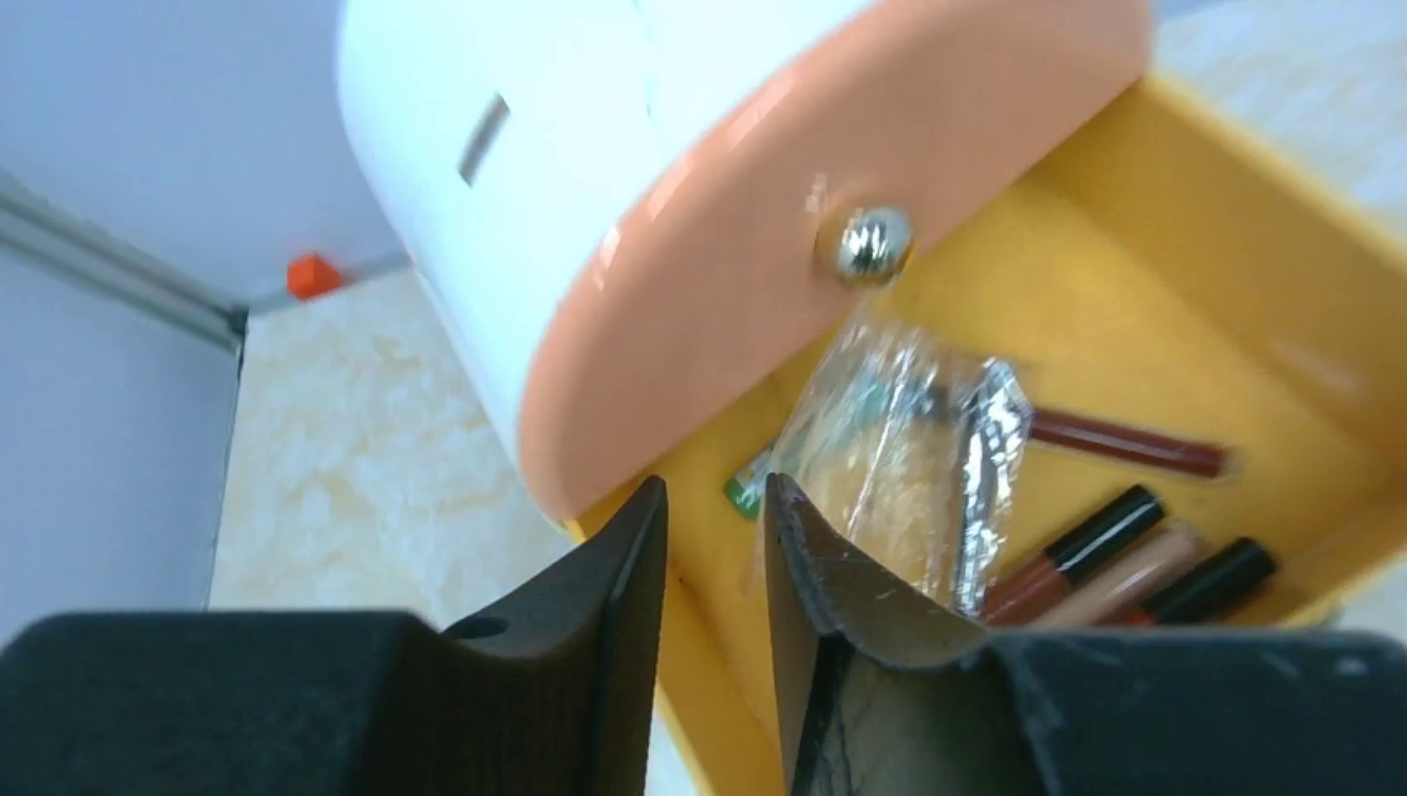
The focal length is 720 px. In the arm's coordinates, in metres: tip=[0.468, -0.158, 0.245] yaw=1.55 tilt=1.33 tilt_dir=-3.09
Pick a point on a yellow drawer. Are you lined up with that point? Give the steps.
Yellow drawer: pixel (1188, 291)
Where the gripper would land if lowered vertically: (809, 592)
Offset right in the picture ≈ 0.137 m
Offset up in the picture ≈ 0.091 m
Picture right, in the arm's axes = (cos(yaw), sin(yaw)) = (cos(1.55), sin(1.55)) = (0.021, 1.000)
Picture up, in the arm's axes = (-sin(yaw), cos(yaw)) = (-1.000, 0.021)
Move = offset right × picture right + offset up × picture up = 0.137 × (0.021, 1.000) + 0.091 × (-1.000, 0.021) = (-0.088, 0.139) m
New position = tip + move = (0.468, -0.158) + (-0.088, 0.139) = (0.380, -0.019) m
Length of the move = √((-0.088)² + 0.139²) = 0.165 m
Lined up (within 0.02 m)? 0.165 ≥ 0.02, so no
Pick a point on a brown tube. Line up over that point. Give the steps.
Brown tube: pixel (1100, 438)
Where the gripper would land if lowered vertically: (809, 592)
Offset right in the picture ≈ 0.099 m
Offset up in the picture ≈ 0.042 m
Picture right, in the arm's axes = (cos(yaw), sin(yaw)) = (cos(1.55), sin(1.55)) = (0.021, 1.000)
Picture up, in the arm's axes = (-sin(yaw), cos(yaw)) = (-1.000, 0.021)
Move = offset right × picture right + offset up × picture up = 0.099 × (0.021, 1.000) + 0.042 × (-1.000, 0.021) = (-0.040, 0.100) m
New position = tip + move = (0.468, -0.158) + (-0.040, 0.100) = (0.428, -0.058) m
Length of the move = √((-0.040)² + 0.100²) = 0.108 m
Lined up before the move (within 0.02 m)? 0.108 ≥ 0.02, so no
